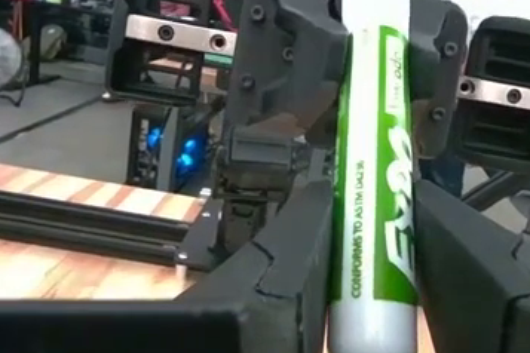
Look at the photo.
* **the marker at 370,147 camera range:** 10.1 centimeters
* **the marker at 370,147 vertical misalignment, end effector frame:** up 1.6 centimeters
